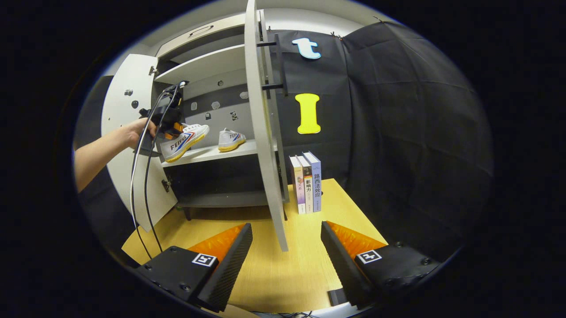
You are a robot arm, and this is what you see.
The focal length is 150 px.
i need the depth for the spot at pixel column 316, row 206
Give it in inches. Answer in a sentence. From the lens, the spot at pixel column 316, row 206 is about 21.9 in away.
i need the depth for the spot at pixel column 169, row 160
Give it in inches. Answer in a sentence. From the lens, the spot at pixel column 169, row 160 is about 13.5 in away.
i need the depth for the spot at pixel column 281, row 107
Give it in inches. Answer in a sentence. From the lens, the spot at pixel column 281, row 107 is about 30.2 in away.
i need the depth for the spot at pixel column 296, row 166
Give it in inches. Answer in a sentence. From the lens, the spot at pixel column 296, row 166 is about 19.7 in away.
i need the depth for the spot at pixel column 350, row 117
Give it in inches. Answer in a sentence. From the lens, the spot at pixel column 350, row 117 is about 35.2 in away.
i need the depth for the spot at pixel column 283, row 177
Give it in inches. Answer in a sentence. From the lens, the spot at pixel column 283, row 177 is about 18.0 in away.
